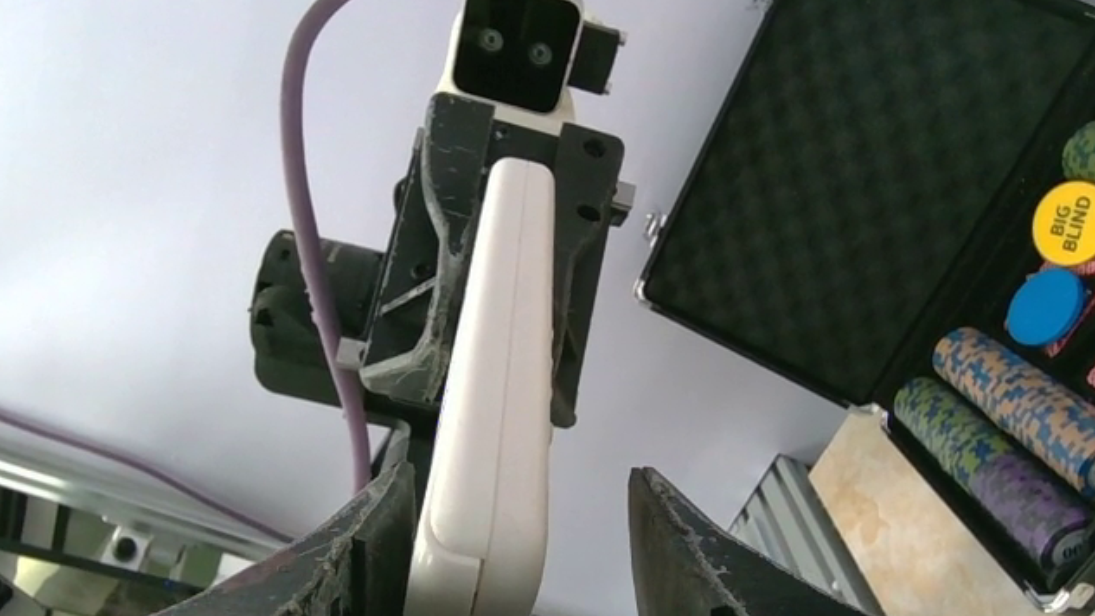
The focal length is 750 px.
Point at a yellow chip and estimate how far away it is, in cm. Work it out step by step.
Position in the image: (1075, 220)
Edges: (1075, 182), (1075, 265)
Size in pixels = 265 - 182 = 83 px
Real size: about 5.0 cm
Depth = focal length * real size / size in pixels = 750 * 5.0 / 83 = 45.2 cm
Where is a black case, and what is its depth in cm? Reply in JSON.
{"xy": [928, 73], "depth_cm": 50.8}
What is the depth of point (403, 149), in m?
0.621
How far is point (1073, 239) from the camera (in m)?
0.450
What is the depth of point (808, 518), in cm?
66.5
